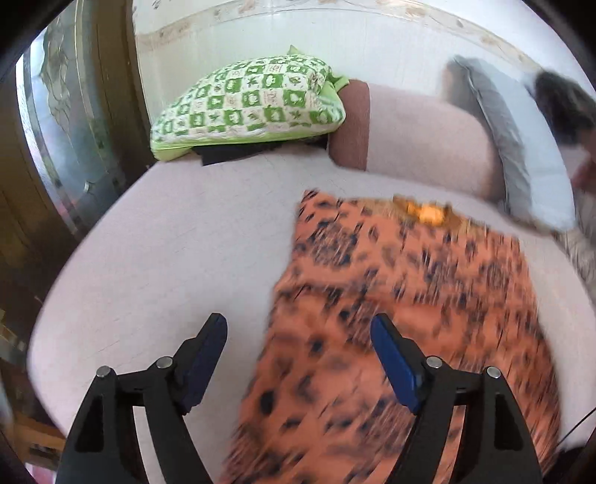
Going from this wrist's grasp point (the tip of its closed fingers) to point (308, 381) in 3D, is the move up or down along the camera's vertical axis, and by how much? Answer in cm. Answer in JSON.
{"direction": "down", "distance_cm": 9.3}

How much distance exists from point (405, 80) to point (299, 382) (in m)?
0.906

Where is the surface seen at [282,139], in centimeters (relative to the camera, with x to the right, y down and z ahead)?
(-3.2, -26.3, 47.1)

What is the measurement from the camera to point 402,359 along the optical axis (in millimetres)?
74

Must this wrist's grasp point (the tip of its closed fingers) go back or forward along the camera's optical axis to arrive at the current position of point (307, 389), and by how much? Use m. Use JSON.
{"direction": "forward", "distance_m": 0.073}

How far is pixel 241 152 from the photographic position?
0.515 m

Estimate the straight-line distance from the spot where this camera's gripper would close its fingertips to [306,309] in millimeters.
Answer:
138

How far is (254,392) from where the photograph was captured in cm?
20.3

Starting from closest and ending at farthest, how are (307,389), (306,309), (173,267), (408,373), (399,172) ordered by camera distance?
(408,373), (307,389), (306,309), (173,267), (399,172)

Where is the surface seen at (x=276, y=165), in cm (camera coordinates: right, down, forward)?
(-5.0, -22.1, 52.5)

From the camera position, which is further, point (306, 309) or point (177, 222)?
point (177, 222)

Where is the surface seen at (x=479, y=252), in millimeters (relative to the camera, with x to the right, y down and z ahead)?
(316, -6, 305)

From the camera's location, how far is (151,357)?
225mm

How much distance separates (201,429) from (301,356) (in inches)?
5.56

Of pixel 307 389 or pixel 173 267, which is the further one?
pixel 173 267

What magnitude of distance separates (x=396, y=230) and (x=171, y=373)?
34.8cm

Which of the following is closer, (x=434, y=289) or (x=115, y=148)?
(x=434, y=289)

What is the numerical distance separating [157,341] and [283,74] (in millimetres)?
525

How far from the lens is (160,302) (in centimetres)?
27.8

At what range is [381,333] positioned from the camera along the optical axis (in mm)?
96

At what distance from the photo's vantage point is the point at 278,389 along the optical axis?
0.671 ft

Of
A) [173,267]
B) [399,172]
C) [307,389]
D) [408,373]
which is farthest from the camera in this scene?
[399,172]

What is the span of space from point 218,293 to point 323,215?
7.84 inches

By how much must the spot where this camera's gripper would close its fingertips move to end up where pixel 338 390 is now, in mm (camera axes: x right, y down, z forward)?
(42, 102, 71)

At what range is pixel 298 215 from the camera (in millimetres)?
401

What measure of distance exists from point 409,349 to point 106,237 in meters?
0.563

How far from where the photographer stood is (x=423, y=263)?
0.293 m
